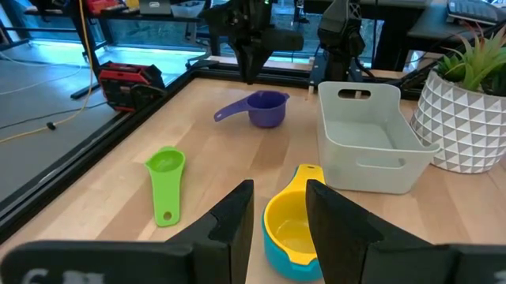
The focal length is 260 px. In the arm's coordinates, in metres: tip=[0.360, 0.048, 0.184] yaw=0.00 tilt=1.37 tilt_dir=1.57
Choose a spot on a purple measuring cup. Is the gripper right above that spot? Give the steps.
Purple measuring cup: pixel (255, 103)
Going straight down, the gripper lands: below the picture
Gap right in the picture ~ -0.007 m
Gap up in the picture ~ 0.386 m
Picture right, in the arm's axes = (cos(yaw), sin(yaw)) = (cos(0.00), sin(0.00)) = (1.000, 0.000)
Picture up, in the arm's axes = (-sin(yaw), cos(yaw)) = (0.000, 1.000)
Move = gap right * picture right + gap up * picture up = -0.007 * (1.000, 0.000) + 0.386 * (0.000, 1.000) = (-0.007, 0.386) m
Target = tip + move = (0.360, 0.048) + (-0.007, 0.386) = (0.353, 0.434) m
Distance to move = sqrt((-0.007)**2 + 0.386**2) = 0.386 m
Lined up (within 0.02 m)? 0.386 >= 0.02, so no
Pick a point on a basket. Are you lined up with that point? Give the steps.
Basket: pixel (375, 156)
Going straight down, the gripper lands: below the picture
Gap right in the picture ~ 0.137 m
Gap up in the picture ~ 0.173 m
Picture right, in the arm's axes = (cos(yaw), sin(yaw)) = (cos(0.00), sin(0.00)) = (1.000, 0.000)
Picture up, in the arm's axes = (-sin(yaw), cos(yaw)) = (0.000, 1.000)
Move = gap right * picture right + gap up * picture up = 0.137 * (1.000, 0.000) + 0.173 * (0.000, 1.000) = (0.137, 0.173) m
Target = tip + move = (0.360, 0.048) + (0.137, 0.173) = (0.497, 0.221) m
Distance to move = sqrt(0.137**2 + 0.173**2) = 0.221 m
Lined up (within 0.02 m)? 0.221 >= 0.02, so no
